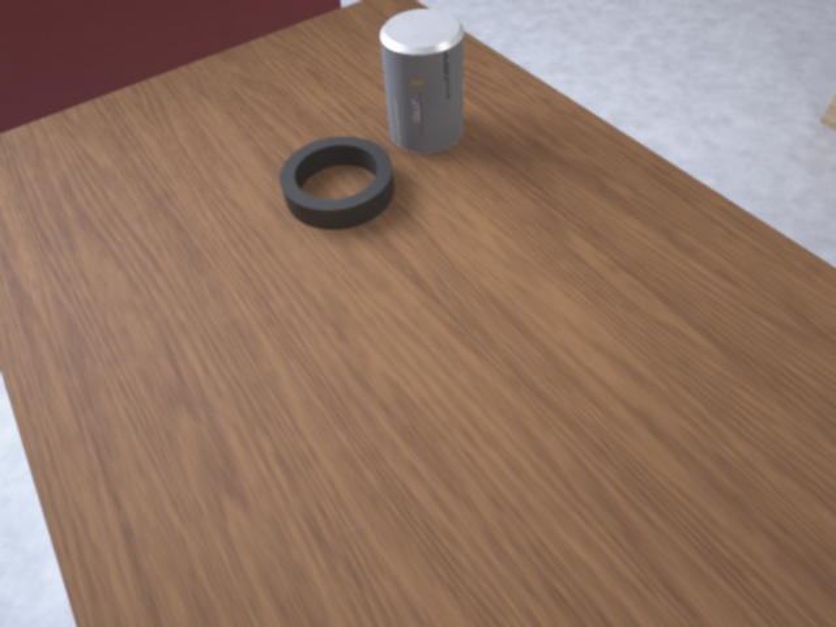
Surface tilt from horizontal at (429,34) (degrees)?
0
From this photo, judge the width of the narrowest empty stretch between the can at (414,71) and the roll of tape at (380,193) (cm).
2.8
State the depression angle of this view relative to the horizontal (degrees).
53
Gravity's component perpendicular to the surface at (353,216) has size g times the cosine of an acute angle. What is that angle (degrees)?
90
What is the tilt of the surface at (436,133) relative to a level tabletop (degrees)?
90
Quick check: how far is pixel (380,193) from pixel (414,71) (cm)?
10.9
